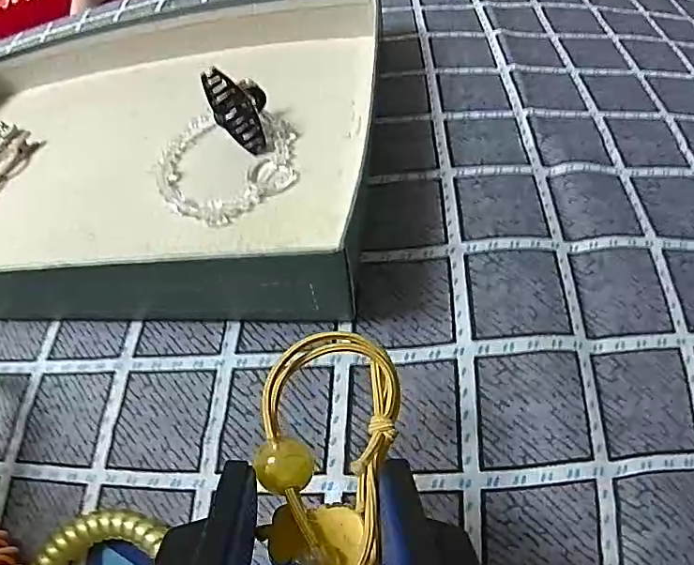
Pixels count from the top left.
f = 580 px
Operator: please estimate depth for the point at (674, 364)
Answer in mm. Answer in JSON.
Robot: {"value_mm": 167}
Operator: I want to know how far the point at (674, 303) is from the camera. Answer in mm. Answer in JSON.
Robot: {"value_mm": 181}
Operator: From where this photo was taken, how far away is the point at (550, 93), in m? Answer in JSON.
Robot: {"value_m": 0.27}
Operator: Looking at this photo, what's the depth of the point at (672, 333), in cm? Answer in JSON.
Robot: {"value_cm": 17}
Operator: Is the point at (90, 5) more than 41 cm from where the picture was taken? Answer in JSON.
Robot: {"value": true}
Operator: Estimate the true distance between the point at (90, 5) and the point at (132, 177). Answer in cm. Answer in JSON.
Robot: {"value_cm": 79}
